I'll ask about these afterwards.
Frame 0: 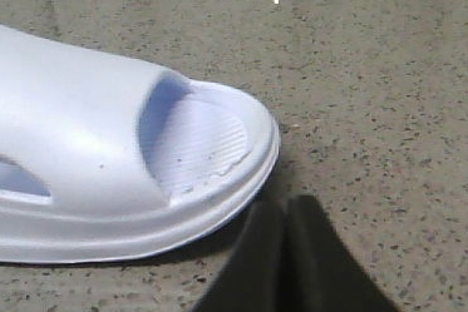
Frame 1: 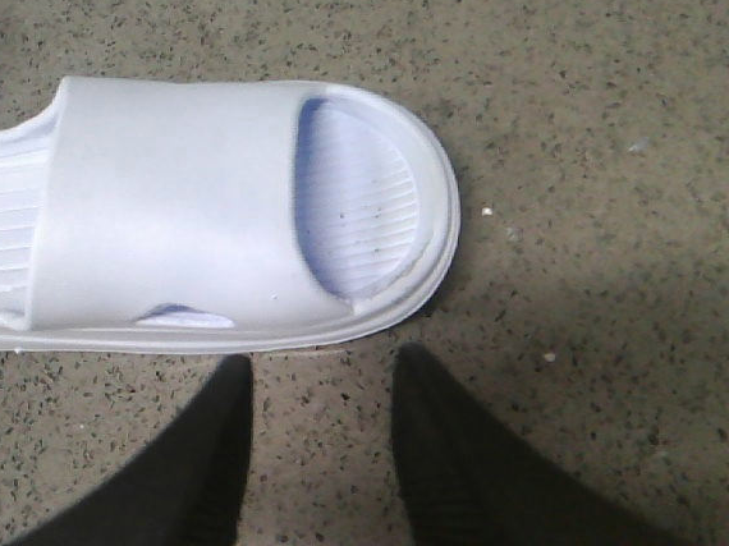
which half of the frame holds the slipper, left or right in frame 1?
Left.
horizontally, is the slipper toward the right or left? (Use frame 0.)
Left.
